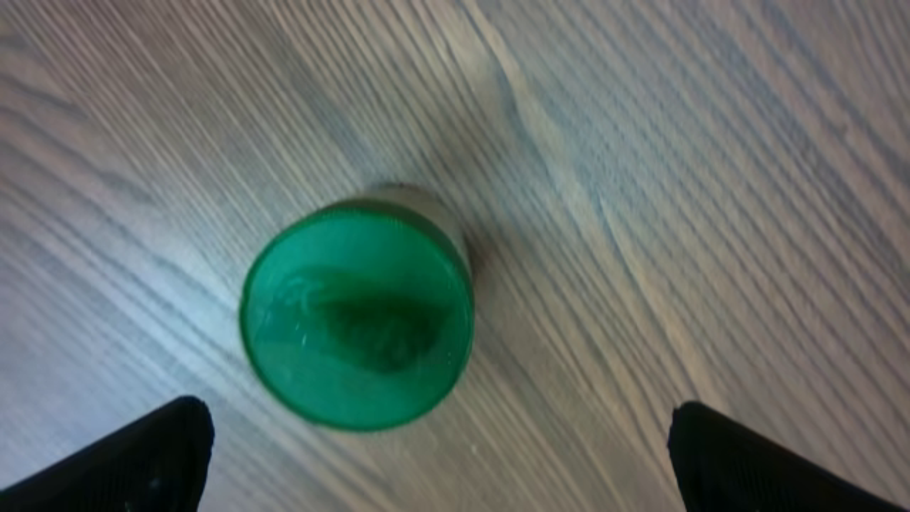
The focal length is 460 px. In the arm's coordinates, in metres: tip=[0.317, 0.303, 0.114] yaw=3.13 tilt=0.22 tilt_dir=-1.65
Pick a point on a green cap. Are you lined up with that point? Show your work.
Green cap: pixel (359, 300)
Where the gripper would land: (449, 355)
Offset right in the picture: about -0.024 m
Offset up in the picture: about 0.016 m
Picture right, in the arm's axes = (cos(yaw), sin(yaw)) = (cos(3.13), sin(3.13)) = (-1.000, 0.012)
Picture up, in the arm's axes = (-sin(yaw), cos(yaw)) = (-0.012, -1.000)
Move = offset right * picture right + offset up * picture up = -0.024 * (-1.000, 0.012) + 0.016 * (-0.012, -1.000) = (0.024, -0.016) m
Goal = tip + move = (0.317, 0.303) + (0.024, -0.016) = (0.341, 0.287) m
Distance to move = sqrt(0.024^2 + (-0.016)^2) = 0.029 m
Lined up (within 0.02 m)? 0.029 >= 0.02, so no
